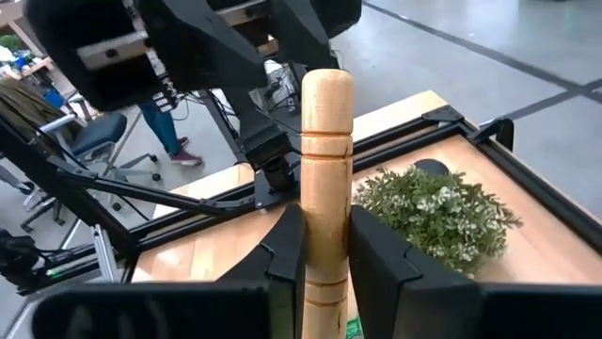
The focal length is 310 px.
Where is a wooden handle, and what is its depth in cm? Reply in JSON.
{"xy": [326, 104], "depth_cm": 9.6}
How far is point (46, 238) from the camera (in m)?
2.541
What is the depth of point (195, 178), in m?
2.275
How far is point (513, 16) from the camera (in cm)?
258.3
